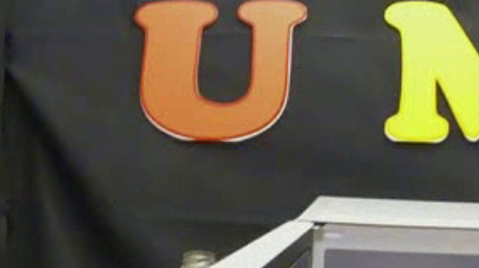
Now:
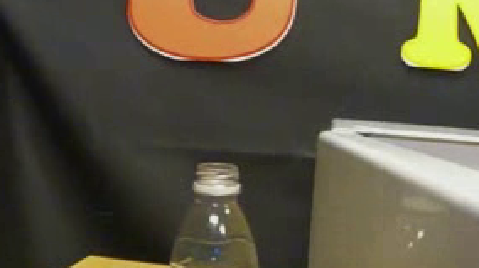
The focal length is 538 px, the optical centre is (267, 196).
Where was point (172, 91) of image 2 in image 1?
[181, 169]
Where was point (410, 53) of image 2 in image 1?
[393, 128]
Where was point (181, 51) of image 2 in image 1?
[188, 132]
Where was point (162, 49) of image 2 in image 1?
[172, 130]
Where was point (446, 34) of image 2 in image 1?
[425, 109]
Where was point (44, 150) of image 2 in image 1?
[68, 218]
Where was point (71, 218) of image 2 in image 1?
out of view
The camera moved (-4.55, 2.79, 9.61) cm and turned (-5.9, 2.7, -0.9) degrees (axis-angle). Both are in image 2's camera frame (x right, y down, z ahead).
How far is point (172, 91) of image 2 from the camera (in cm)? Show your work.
Match in image 1: (181, 169)
Lens distortion: too large to triangulate
Depth by eye ≈ 80.0 cm
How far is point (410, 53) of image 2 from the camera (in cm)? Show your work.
Match in image 1: (393, 128)
Lens distortion: too large to triangulate
Depth by eye ≈ 80.2 cm
